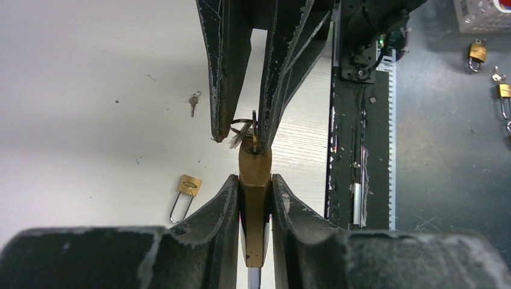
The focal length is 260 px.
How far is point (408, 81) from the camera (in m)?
0.502
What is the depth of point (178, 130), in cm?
41.5
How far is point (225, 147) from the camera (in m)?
0.424
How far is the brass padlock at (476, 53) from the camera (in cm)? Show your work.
Actual span ≈ 6.9 cm
Edges: (474, 72), (479, 39)
Span in pixels = √((479 − 474)² + (72 − 39)²) = 33 px
Distance from the camera = focal length × actual span ÷ span in pixels = 260 × 6.9 ÷ 33 = 54.4 cm
